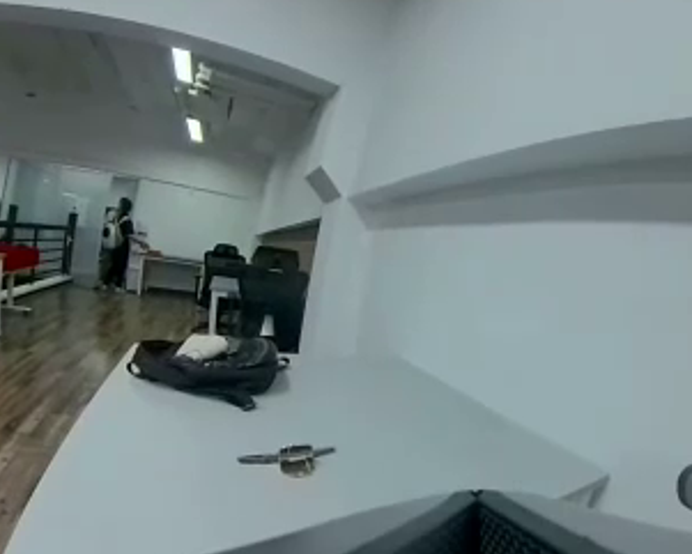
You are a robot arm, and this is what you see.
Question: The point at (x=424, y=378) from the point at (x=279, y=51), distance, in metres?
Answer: Roughly 1.950 metres.

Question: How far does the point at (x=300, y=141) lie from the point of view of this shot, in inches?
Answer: Roughly 184.9 inches.

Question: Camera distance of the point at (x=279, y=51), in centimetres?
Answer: Roughly 196.2 centimetres.

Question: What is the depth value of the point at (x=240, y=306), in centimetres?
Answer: Roughly 275.2 centimetres.

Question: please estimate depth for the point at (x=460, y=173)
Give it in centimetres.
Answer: Roughly 114.4 centimetres.

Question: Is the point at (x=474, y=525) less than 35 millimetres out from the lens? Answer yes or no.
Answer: No.

